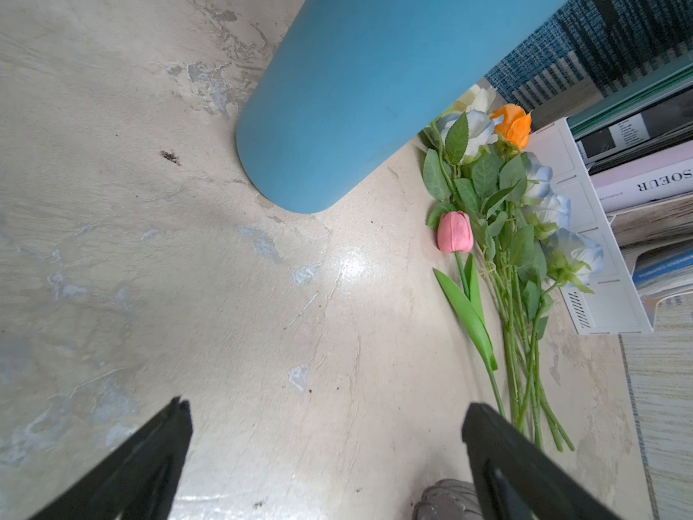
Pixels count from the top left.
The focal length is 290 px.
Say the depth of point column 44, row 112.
15.0 cm

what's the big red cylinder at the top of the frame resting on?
The big cylinder is blue, not red, and it's on a pale, scuffed surface.

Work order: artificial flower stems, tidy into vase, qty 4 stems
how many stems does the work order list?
The work order lists 4 stems.

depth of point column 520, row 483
7.4 cm

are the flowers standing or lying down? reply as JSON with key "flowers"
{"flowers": "lying down"}

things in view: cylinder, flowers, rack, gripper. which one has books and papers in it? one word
Rack

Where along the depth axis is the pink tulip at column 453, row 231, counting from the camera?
31.4 cm

